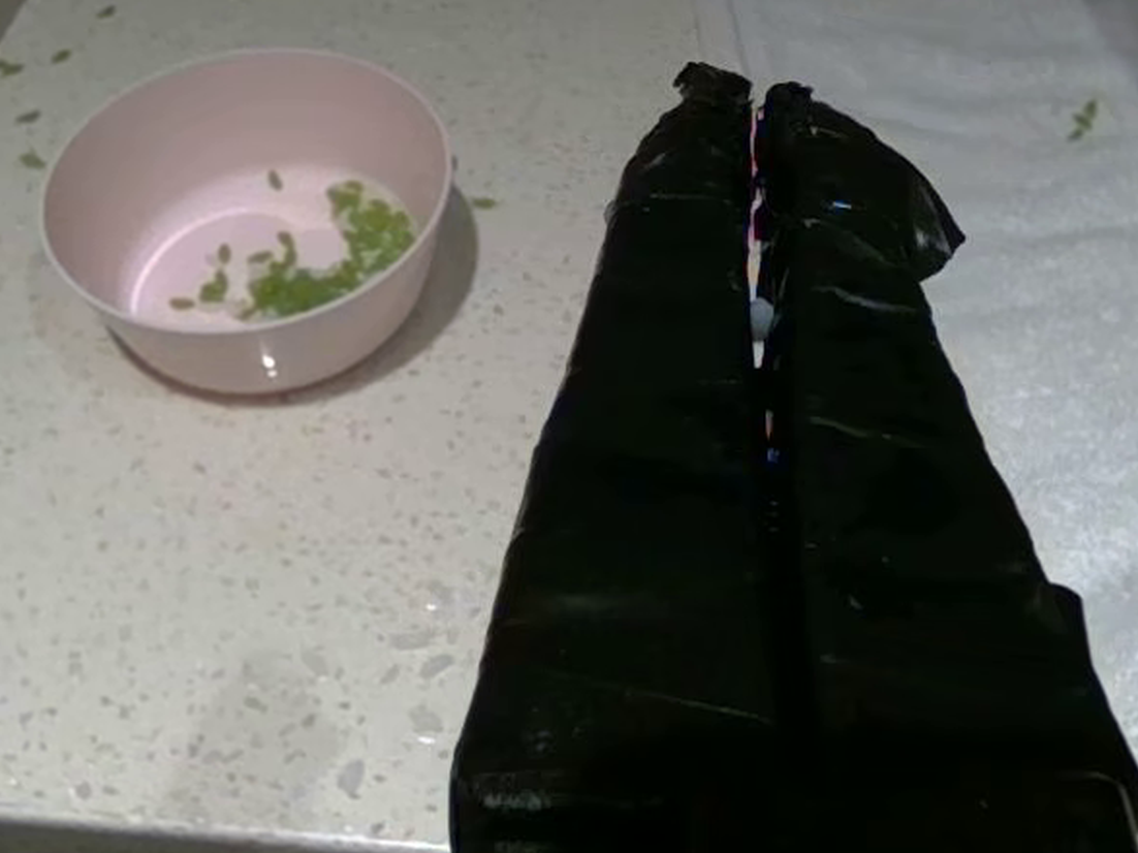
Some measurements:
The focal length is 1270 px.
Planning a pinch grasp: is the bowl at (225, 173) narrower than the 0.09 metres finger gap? no
